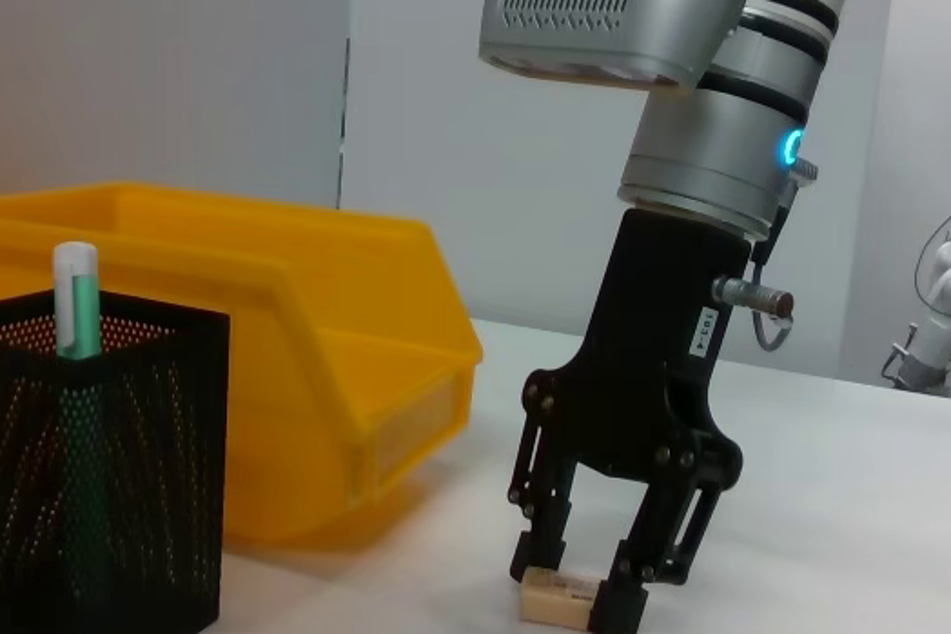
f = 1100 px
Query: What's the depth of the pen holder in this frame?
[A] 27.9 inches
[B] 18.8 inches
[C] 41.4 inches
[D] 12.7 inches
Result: D
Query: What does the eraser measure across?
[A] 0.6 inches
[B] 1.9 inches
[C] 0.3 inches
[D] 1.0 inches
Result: D
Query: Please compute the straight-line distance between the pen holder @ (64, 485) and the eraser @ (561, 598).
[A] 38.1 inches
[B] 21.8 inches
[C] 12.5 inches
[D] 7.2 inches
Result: D
